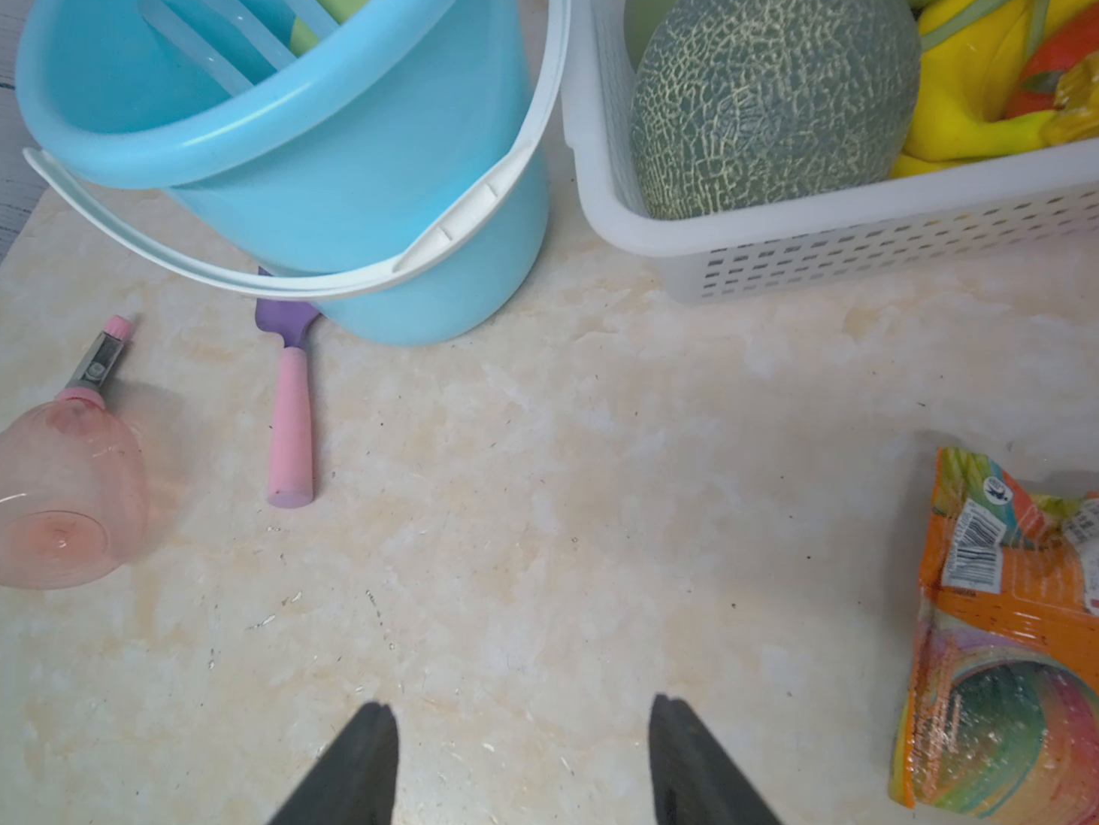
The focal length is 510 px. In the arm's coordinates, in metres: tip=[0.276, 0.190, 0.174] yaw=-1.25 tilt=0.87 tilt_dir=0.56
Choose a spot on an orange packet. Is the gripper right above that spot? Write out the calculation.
Orange packet: at (1077, 644)
Where the gripper would land: (619, 661)
Error right in the picture: about 0.161 m
Error up in the picture: about 0.010 m
Picture right, in the arm's axes = (cos(yaw), sin(yaw)) = (cos(-1.25), sin(-1.25)) = (0.315, -0.949)
Picture up, in the arm's axes = (-sin(yaw), cos(yaw)) = (0.949, 0.315)
Move = error right * picture right + error up * picture up = 0.161 * (0.315, -0.949) + 0.010 * (0.949, 0.315) = (0.060, -0.150) m
Goal = tip + move = (0.276, 0.190) + (0.060, -0.150) = (0.336, 0.040) m
Distance to move = sqrt(0.060^2 + (-0.150)^2) = 0.162 m
Lined up (within 0.02 m)? 0.162 >= 0.02, so no
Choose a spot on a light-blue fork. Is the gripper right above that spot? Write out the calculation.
Light-blue fork: at (232, 13)
Where the gripper would land: (619, 661)
Error right in the picture: about -0.161 m
Error up in the picture: about 0.281 m
Picture right, in the arm's axes = (cos(yaw), sin(yaw)) = (cos(-1.25), sin(-1.25)) = (0.315, -0.949)
Picture up, in the arm's axes = (-sin(yaw), cos(yaw)) = (0.949, 0.315)
Move = error right * picture right + error up * picture up = -0.161 * (0.315, -0.949) + 0.281 * (0.949, 0.315) = (0.216, 0.241) m
Goal = tip + move = (0.276, 0.190) + (0.216, 0.241) = (0.492, 0.431) m
Distance to move = sqrt(0.216^2 + 0.241^2) = 0.324 m
Lined up (within 0.02 m)? 0.324 >= 0.02, so no
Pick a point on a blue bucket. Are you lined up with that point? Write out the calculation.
Blue bucket: at (375, 199)
Where the gripper would land: (619, 661)
Error right in the picture: about -0.069 m
Error up in the picture: about 0.156 m
Picture right, in the arm's axes = (cos(yaw), sin(yaw)) = (cos(-1.25), sin(-1.25)) = (0.315, -0.949)
Picture up, in the arm's axes = (-sin(yaw), cos(yaw)) = (0.949, 0.315)
Move = error right * picture right + error up * picture up = -0.069 * (0.315, -0.949) + 0.156 * (0.949, 0.315) = (0.126, 0.115) m
Goal = tip + move = (0.276, 0.190) + (0.126, 0.115) = (0.402, 0.305) m
Distance to move = sqrt(0.126^2 + 0.115^2) = 0.171 m
Lined up (within 0.02 m)? 0.171 >= 0.02, so no
